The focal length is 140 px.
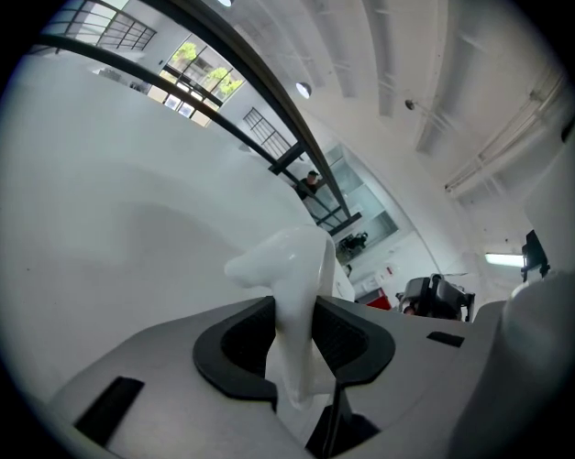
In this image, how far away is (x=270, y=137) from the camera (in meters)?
5.64

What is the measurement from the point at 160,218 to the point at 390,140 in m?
5.18

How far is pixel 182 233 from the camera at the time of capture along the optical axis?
145mm

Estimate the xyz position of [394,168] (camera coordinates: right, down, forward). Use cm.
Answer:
(300.9, -174.2, 314.5)

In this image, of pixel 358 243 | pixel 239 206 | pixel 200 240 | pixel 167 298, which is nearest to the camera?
pixel 167 298

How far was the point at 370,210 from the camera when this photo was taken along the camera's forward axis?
208.32 inches

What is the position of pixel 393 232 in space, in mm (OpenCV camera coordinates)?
(4491, 108, 5024)

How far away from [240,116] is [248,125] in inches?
24.22

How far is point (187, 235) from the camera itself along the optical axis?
150mm

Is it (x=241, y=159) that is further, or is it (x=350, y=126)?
(x=350, y=126)

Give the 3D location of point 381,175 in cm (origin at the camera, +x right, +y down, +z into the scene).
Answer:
(262.3, -153.2, 332.9)

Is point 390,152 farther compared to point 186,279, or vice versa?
point 390,152

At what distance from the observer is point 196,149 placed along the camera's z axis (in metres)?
0.25

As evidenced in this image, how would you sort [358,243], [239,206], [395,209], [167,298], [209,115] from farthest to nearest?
[358,243]
[395,209]
[209,115]
[239,206]
[167,298]

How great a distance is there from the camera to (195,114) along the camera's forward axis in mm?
4529

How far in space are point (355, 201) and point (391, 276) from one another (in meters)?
3.52

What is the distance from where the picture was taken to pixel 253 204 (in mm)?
324

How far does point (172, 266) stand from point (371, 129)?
5407mm

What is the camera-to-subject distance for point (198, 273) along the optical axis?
13.6 cm

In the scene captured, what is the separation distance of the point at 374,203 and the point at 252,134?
654.5 cm

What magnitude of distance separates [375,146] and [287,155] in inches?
168.01

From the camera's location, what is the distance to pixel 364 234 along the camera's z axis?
18.678 ft
